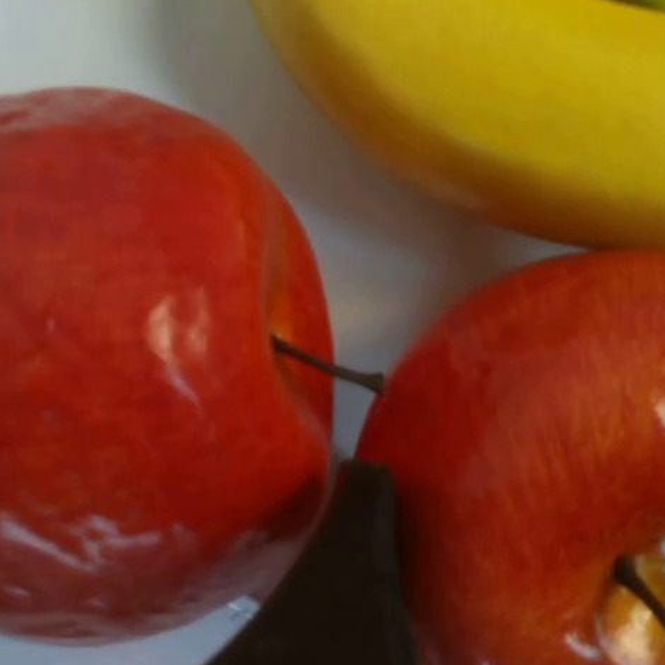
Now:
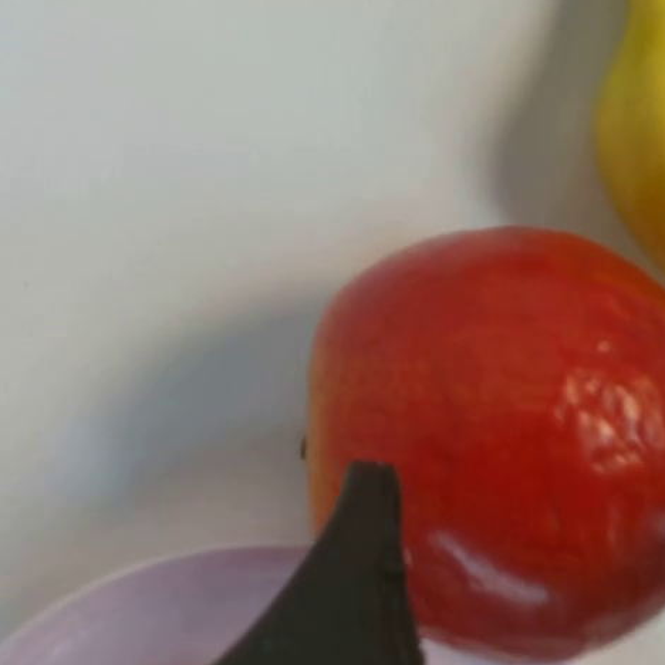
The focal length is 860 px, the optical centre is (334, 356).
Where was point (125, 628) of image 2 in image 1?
out of view
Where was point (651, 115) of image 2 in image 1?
out of view
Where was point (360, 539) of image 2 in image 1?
on the gripper
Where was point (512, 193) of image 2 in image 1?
[173, 46]
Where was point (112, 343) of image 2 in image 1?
out of view
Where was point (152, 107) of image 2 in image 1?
out of view
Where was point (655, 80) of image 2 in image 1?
out of view
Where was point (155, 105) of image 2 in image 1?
out of view
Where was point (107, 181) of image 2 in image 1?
out of view
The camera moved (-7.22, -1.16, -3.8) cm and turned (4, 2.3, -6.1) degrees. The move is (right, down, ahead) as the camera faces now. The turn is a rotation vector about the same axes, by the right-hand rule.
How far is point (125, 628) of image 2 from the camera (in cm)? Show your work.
In image 1: out of view, so can't triangulate
Depth by eye ≈ 21.2 cm
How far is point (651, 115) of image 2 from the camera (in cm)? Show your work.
In image 1: out of view, so can't triangulate
Depth by eye ≈ 17.0 cm
